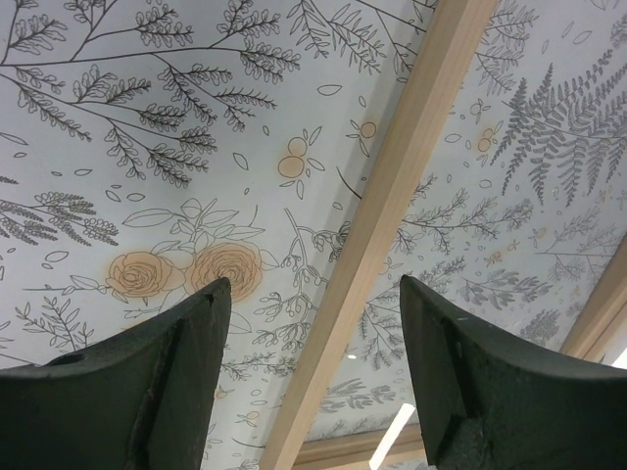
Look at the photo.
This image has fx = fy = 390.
Q1. Of the two, the point at (441,379) and the point at (252,357), which is closest to the camera?
A1. point at (441,379)

Q2. Which of the two, the point at (198,58) or the point at (56,294), is further from the camera?
A2. point at (56,294)

Q3. i need the depth for the point at (501,396)
Use millimetres.
A3. 67

Q4. Which is farther out, the point at (522,408) or the point at (350,258)?
A4. point at (350,258)

